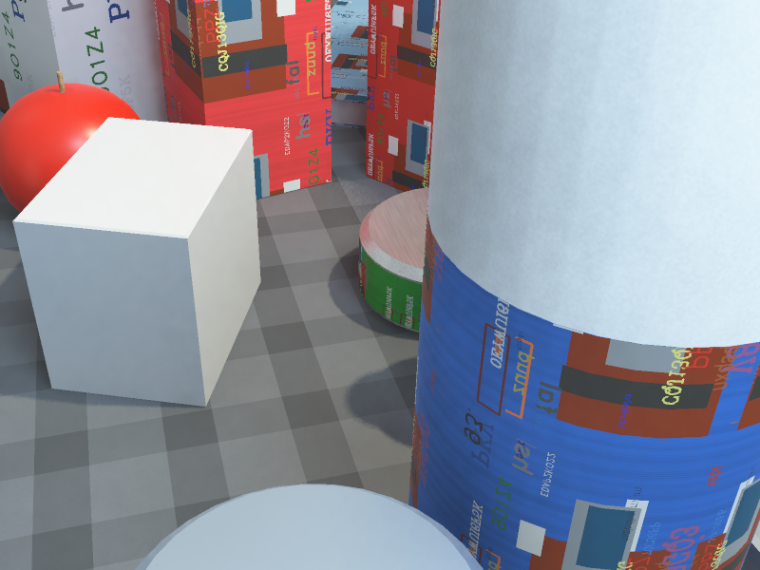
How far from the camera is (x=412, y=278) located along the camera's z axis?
39.6 centimetres

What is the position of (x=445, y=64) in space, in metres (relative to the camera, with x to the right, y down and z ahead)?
(0.012, -0.041, 0.169)

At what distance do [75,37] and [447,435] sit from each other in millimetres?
393

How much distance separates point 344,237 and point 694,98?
35.2cm

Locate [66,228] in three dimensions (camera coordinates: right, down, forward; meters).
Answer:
(-0.113, -0.020, 0.331)

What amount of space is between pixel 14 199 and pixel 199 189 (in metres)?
0.14

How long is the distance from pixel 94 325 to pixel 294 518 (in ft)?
0.64

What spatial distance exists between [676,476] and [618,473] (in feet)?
0.04

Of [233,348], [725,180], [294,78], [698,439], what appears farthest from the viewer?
[294,78]

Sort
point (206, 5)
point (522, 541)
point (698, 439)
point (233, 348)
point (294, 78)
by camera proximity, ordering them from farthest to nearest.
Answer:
point (294, 78) → point (206, 5) → point (233, 348) → point (522, 541) → point (698, 439)

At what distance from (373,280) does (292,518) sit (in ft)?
0.77

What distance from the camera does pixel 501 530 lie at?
0.20 meters

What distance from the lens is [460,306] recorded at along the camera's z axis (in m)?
0.18

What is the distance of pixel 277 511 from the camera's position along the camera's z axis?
0.613ft

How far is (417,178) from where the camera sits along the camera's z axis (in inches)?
20.13

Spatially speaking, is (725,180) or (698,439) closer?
(725,180)

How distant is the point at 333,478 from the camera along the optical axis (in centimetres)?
34.2

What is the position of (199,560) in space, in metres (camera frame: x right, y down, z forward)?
(-0.035, 0.053, 0.176)

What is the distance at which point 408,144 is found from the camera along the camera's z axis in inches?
19.88

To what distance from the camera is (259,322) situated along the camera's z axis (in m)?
0.42

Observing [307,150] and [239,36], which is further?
[307,150]

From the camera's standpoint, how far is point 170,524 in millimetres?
322
